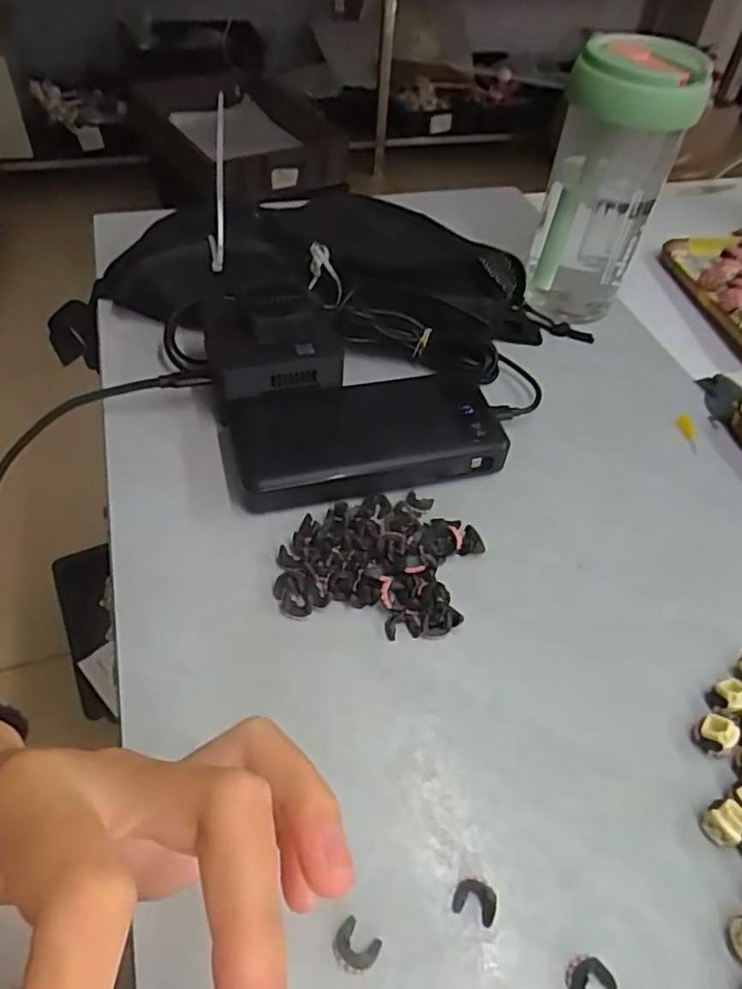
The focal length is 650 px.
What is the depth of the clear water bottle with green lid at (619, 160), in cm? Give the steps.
Edges: (669, 38), (538, 311)
Physical size: about 21.4 cm
Size in the image = sqrt((669 - 538)^2 + (311 - 38)^2) = 303 px
Depth = focal length * physical size / size in the image = 650 * 21.4 / 303 = 45.9 cm
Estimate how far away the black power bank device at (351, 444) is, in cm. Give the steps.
Edges: (235, 472), (502, 425)
Physical size: about 16.2 cm
Size in the image = sqrt((502 - 235)^2 + (472 - 425)^2) = 271 px
Depth = focal length * physical size / size in the image = 650 * 16.2 / 271 = 38.9 cm
